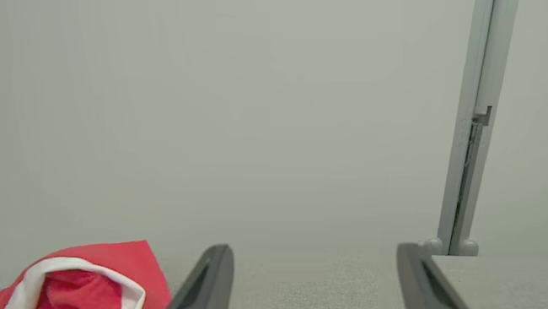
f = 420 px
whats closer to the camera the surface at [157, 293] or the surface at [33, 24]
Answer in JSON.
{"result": "surface at [157, 293]"}

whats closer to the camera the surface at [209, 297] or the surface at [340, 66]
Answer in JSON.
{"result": "surface at [209, 297]"}

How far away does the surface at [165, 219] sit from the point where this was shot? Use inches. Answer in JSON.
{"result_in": 32.6}

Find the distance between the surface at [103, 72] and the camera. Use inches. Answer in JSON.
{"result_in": 29.8}

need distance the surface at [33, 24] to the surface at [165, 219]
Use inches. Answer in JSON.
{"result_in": 15.4}

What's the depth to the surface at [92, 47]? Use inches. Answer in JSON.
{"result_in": 29.3}

